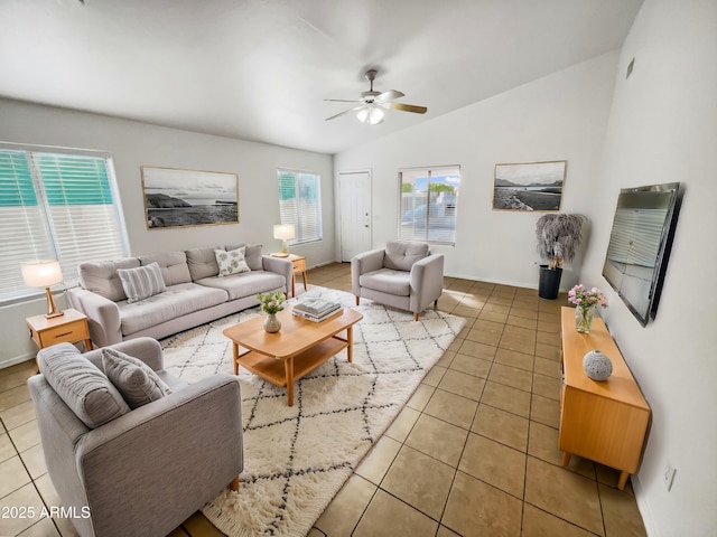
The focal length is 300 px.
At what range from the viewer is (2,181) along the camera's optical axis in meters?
2.63

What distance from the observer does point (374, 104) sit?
10.3ft

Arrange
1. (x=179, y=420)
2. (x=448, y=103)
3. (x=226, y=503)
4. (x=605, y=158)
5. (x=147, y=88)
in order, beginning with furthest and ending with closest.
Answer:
(x=448, y=103), (x=605, y=158), (x=147, y=88), (x=226, y=503), (x=179, y=420)

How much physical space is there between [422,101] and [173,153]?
3370 millimetres

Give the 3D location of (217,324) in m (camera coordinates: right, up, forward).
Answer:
(-1.63, -0.66, 3.48)

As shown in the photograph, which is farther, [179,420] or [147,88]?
[147,88]

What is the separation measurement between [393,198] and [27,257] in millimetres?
4965

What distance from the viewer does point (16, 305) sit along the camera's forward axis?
2740mm

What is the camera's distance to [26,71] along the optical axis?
7.27 ft

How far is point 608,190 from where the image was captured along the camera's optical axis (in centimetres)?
321

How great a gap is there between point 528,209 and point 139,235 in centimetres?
532

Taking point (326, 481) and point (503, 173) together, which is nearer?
point (326, 481)

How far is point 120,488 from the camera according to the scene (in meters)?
1.09

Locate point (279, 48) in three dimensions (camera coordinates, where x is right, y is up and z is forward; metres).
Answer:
(-0.65, 1.81, 2.46)

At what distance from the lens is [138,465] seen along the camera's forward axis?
1125mm

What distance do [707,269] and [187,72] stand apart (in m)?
3.55

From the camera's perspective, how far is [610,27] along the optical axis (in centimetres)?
308

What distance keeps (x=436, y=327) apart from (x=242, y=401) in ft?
7.08

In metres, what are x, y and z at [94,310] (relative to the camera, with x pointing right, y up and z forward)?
(-2.28, -0.36, 2.59)

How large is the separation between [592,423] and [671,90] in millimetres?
1985

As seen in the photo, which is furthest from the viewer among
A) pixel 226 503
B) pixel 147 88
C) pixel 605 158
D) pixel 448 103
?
pixel 448 103

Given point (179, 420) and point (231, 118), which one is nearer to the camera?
point (179, 420)

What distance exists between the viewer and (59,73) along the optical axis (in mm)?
2297
